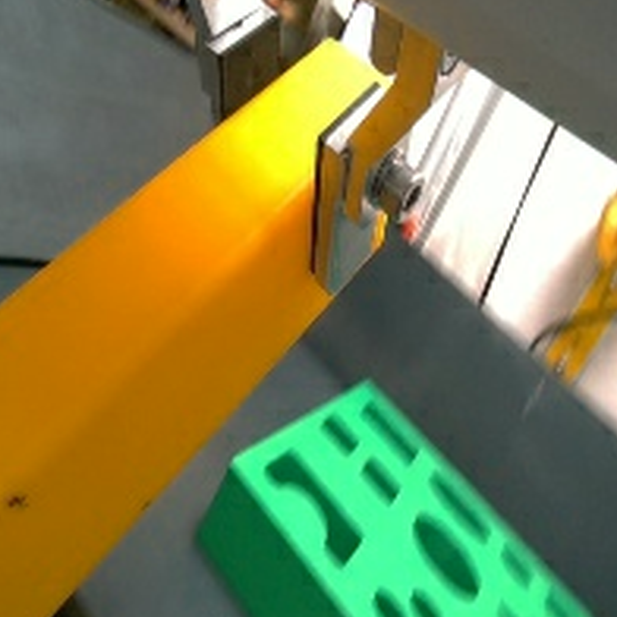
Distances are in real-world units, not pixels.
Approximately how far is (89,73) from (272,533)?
1.206ft

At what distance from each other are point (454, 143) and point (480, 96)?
0.159 feet

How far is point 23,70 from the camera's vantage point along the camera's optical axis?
0.389 metres

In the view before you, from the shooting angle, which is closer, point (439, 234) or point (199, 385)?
point (199, 385)

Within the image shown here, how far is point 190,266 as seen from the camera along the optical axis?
10.7 cm

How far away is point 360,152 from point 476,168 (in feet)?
1.800

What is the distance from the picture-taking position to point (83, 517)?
10.8 cm

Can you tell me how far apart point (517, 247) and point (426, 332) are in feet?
0.513

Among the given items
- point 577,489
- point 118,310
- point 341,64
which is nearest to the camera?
point 118,310

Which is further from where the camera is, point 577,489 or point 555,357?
point 555,357

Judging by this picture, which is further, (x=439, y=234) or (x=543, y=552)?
(x=439, y=234)

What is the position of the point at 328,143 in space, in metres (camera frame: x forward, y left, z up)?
(0.114, -0.005, 0.029)

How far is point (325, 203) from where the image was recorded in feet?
0.399

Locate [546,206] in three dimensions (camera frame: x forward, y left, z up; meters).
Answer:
(0.596, -0.277, 0.090)

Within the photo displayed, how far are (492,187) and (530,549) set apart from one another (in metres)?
0.311

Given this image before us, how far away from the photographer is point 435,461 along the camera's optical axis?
44.8 centimetres

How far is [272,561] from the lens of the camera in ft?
0.884

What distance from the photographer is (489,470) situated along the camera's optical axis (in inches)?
19.88

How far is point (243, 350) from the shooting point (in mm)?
130

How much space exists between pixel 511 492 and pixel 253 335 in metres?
0.442

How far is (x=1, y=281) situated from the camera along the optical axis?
1.135 ft

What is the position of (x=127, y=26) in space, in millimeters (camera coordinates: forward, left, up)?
(502, 191, 224)

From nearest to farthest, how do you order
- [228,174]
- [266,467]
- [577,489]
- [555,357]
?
[228,174] → [266,467] → [577,489] → [555,357]
